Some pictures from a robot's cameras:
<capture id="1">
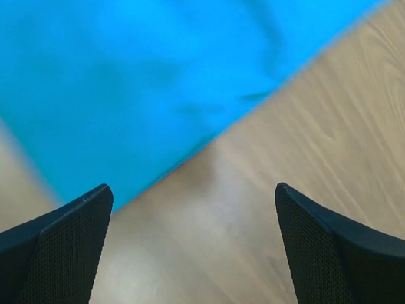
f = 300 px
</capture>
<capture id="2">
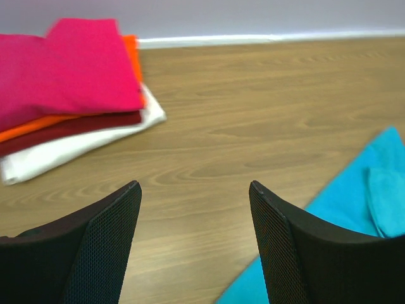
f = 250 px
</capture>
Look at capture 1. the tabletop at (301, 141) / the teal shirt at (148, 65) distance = 13.8 centimetres
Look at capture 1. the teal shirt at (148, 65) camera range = 20.9 centimetres
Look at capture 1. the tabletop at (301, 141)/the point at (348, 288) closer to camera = the point at (348, 288)
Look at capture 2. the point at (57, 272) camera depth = 6.7 centimetres
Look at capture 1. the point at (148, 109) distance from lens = 21.3 centimetres
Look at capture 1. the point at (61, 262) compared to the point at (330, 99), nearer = the point at (61, 262)
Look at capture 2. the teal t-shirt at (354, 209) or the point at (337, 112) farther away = the point at (337, 112)
